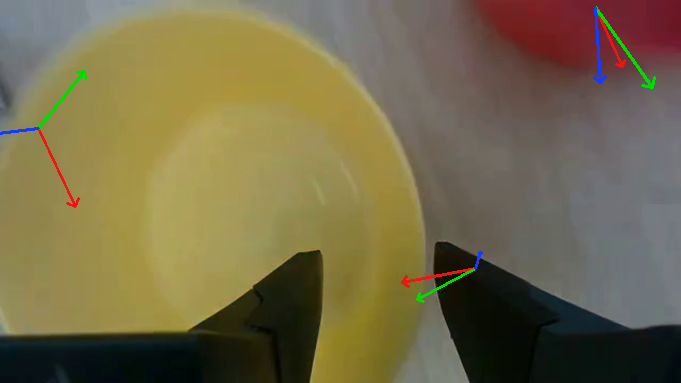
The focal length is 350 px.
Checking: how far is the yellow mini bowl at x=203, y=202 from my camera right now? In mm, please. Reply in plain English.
The camera is separated from the yellow mini bowl at x=203, y=202 by 128 millimetres.
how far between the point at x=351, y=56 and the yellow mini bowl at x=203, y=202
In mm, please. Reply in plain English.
The distance from the point at x=351, y=56 to the yellow mini bowl at x=203, y=202 is 76 millimetres.
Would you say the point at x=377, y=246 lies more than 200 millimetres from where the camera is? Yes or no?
no
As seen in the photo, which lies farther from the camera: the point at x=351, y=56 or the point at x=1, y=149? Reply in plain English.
Seen from the camera, of the point at x=351, y=56 and the point at x=1, y=149 the further one is the point at x=351, y=56.
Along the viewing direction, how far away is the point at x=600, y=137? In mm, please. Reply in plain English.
In this image, the depth of the point at x=600, y=137 is roughly 108 millimetres.
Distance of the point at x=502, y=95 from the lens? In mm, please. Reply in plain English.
The distance between the lens and the point at x=502, y=95 is 113 millimetres.
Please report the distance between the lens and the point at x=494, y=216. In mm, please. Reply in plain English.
In this image, the depth of the point at x=494, y=216 is roughly 115 millimetres.
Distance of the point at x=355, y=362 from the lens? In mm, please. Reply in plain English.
The point at x=355, y=362 sits 112 millimetres from the camera.
